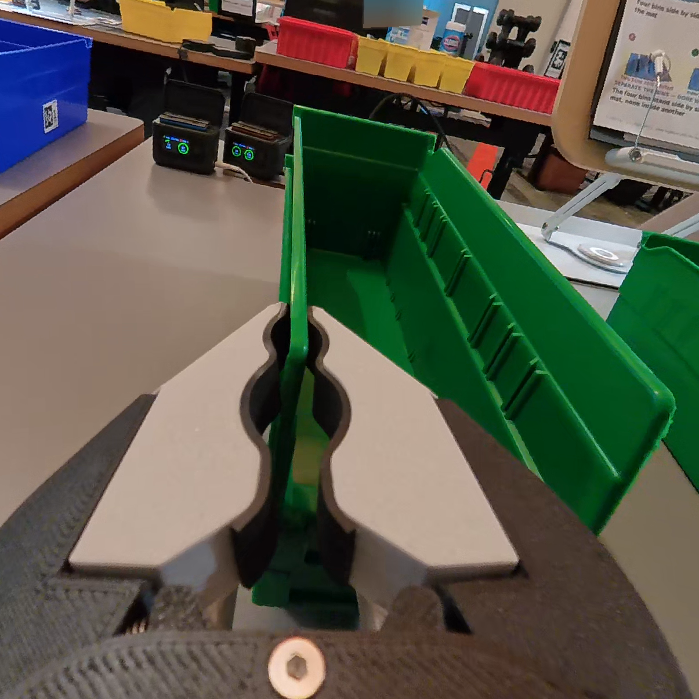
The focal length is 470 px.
Find the depth of pixel (533, 294).
[1] 35.7 centimetres
[2] 10.7 centimetres
[3] 65.2 centimetres
[4] 19.6 centimetres
=> [4]
Estimate how far from the lens pixel (691, 467) is.
[1] 61.8 centimetres
[2] 32.2 centimetres
=> [2]
Does pixel (658, 195) appear deeper in the image than pixel (358, 171)?
[1] No
[2] Yes
=> [2]
